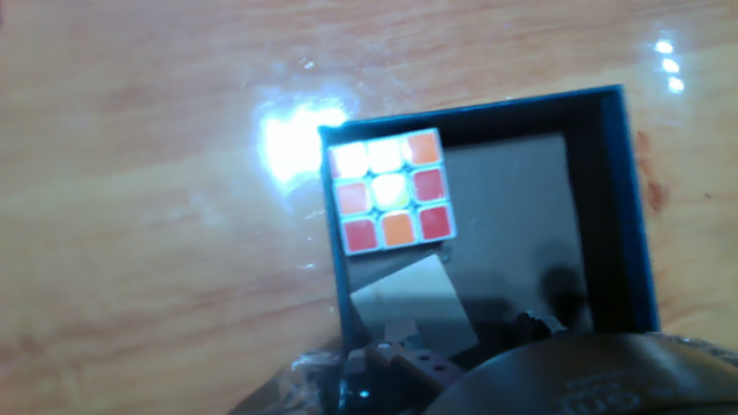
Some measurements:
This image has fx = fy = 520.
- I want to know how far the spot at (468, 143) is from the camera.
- 0.32 m
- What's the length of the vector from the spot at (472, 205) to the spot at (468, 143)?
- 0.04 m
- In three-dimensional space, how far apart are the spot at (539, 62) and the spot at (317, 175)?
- 0.15 m
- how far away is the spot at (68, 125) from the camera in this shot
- 0.31 m
